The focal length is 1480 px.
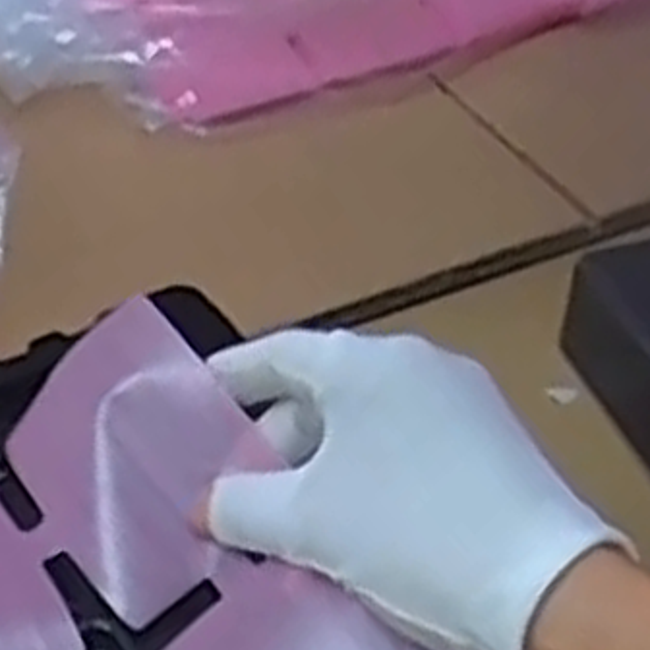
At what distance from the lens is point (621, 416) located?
60.9cm

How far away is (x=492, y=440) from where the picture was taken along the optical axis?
0.408m

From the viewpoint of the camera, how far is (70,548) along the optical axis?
0.464m

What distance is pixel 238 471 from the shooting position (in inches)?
18.37

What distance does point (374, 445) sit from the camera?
412 mm

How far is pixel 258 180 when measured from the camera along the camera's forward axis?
30.53 inches

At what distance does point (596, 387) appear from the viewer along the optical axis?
0.623 metres

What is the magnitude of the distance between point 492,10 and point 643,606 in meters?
0.480

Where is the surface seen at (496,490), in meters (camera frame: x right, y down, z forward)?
(0.045, 0.044, 0.396)

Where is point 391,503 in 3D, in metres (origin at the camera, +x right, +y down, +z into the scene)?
(0.018, 0.048, 0.403)

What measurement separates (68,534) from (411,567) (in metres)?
0.126

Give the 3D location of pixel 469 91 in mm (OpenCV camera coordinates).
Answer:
(73, -118, 758)

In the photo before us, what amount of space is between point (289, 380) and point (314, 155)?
32.5cm

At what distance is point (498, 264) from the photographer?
2.145ft

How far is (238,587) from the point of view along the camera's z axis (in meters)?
0.454

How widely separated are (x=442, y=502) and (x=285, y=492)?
0.056 meters
